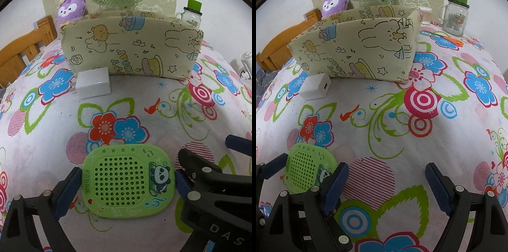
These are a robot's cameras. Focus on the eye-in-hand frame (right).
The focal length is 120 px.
I wonder if the point at [396, 138] is further away from the camera than the point at [454, 59]. Reply YES or NO.
NO
Depth to the bin near [359, 48], please.
roughly 12.1 cm
What's the depth to the point at [471, 49]?
roughly 21.8 cm
Is the point at [365, 66] at less than 29 cm from the camera? Reply YES or NO.
YES
What is the Euclidean distance between the point at [365, 66] and the point at [381, 35]?
roughly 5.5 cm
Please tell me the depth of the point at [378, 135] as seen from the camera.
roughly 13.7 cm
How far is the point at [471, 49] from the bin near [359, 48]?
roughly 32.8 cm
